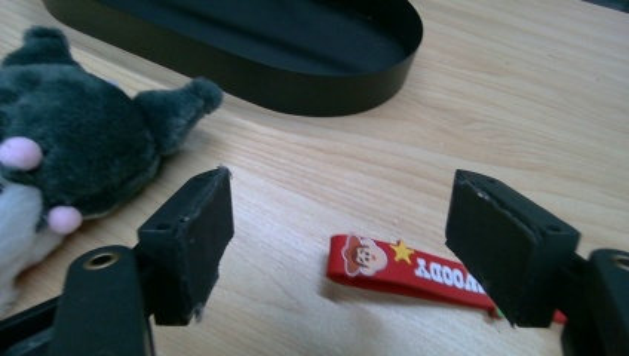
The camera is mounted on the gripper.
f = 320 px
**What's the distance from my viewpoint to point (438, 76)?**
Maybe 24.0cm.

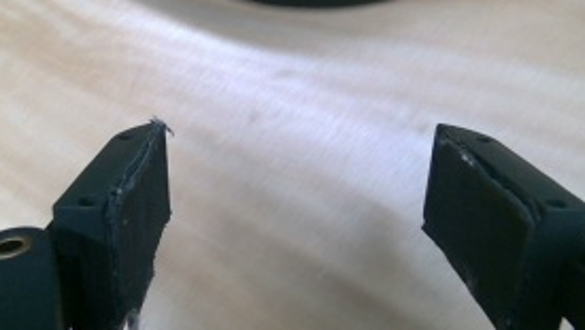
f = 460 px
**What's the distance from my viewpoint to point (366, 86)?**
Maybe 13.7cm.

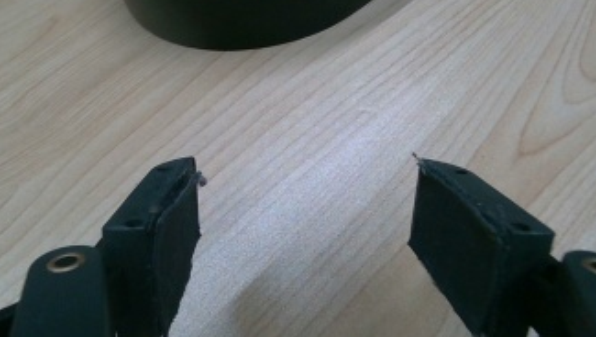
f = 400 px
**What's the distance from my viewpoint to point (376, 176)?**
Maybe 14.1cm.

